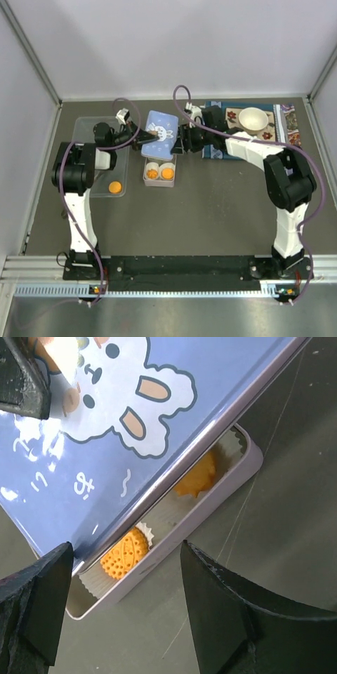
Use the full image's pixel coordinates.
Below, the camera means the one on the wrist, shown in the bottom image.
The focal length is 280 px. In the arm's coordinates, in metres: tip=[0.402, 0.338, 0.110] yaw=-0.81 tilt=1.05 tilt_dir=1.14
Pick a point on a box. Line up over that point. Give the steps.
Box: pixel (220, 490)
Going straight down, the gripper lands at: (127, 548)
Error right in the picture ~ 0.035 m
Error up in the picture ~ 0.036 m
Picture right, in the arm's axes = (cos(yaw), sin(yaw)) = (cos(-0.81), sin(-0.81)) = (0.689, -0.724)
Picture up, in the arm's axes = (-sin(yaw), cos(yaw)) = (0.724, 0.689)
Move = error right * picture right + error up * picture up = 0.035 * (0.689, -0.724) + 0.036 * (0.724, 0.689) = (0.050, -0.001) m
New position = tip + move = (0.402, 0.338) + (0.050, -0.001) = (0.452, 0.337) m
Length of the move = sqrt(0.050**2 + (-0.001)**2) = 0.050 m
Lined up already (within 0.02 m)? 0.050 >= 0.02, so no
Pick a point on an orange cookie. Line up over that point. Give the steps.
Orange cookie: pixel (125, 552)
Going straight down, the gripper lands at: (127, 548)
Error right in the picture ~ -0.051 m
Error up in the picture ~ -0.010 m
Picture right, in the arm's axes = (cos(yaw), sin(yaw)) = (cos(-0.81), sin(-0.81)) = (0.689, -0.724)
Picture up, in the arm's axes = (-sin(yaw), cos(yaw)) = (0.724, 0.689)
Move = error right * picture right + error up * picture up = -0.051 * (0.689, -0.724) + (-0.010) * (0.724, 0.689) = (-0.042, 0.030) m
New position = tip + move = (0.402, 0.338) + (-0.042, 0.030) = (0.360, 0.368) m
Length of the move = sqrt((-0.042)**2 + 0.030**2) = 0.052 m
Lined up already (within 0.02 m)? 0.052 >= 0.02, so no
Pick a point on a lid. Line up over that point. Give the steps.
Lid: pixel (120, 430)
Going straight down, the gripper lands at: (127, 548)
Error right in the picture ~ 0.011 m (as if seen from straight overhead; perspective puts the point's pixel left of the landing spot)
Error up in the picture ~ 0.054 m
Picture right, in the arm's axes = (cos(yaw), sin(yaw)) = (cos(-0.81), sin(-0.81)) = (0.689, -0.724)
Picture up, in the arm's axes = (-sin(yaw), cos(yaw)) = (0.724, 0.689)
Move = error right * picture right + error up * picture up = 0.011 * (0.689, -0.724) + 0.054 * (0.724, 0.689) = (0.047, 0.029) m
New position = tip + move = (0.402, 0.338) + (0.047, 0.029) = (0.449, 0.367) m
Length of the move = sqrt(0.047**2 + 0.029**2) = 0.055 m
Lined up already (within 0.02 m)? 0.055 >= 0.02, so no
